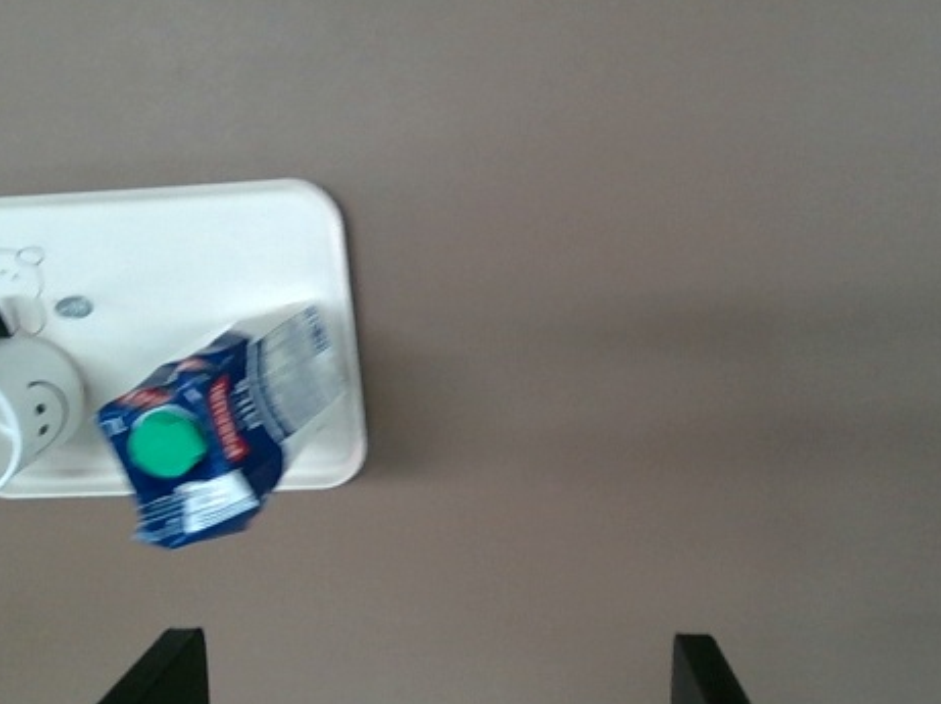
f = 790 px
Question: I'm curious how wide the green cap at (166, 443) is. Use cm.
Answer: Approximately 3.5 cm.

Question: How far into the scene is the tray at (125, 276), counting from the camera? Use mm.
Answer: About 556 mm from the camera.

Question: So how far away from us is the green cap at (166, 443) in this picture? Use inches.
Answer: It's about 14.2 in away.

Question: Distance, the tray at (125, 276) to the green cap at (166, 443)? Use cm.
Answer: Roughly 24.5 cm.

